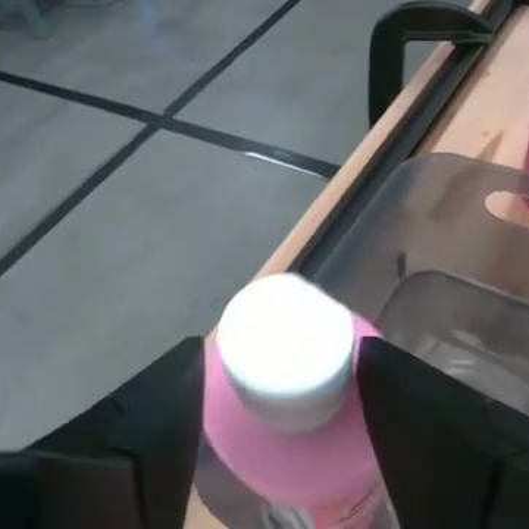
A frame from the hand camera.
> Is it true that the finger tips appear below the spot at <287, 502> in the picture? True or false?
false
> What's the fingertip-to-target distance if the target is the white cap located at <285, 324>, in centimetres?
1.5 cm
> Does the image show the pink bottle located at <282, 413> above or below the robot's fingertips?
below
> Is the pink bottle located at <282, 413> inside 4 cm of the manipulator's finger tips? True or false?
true
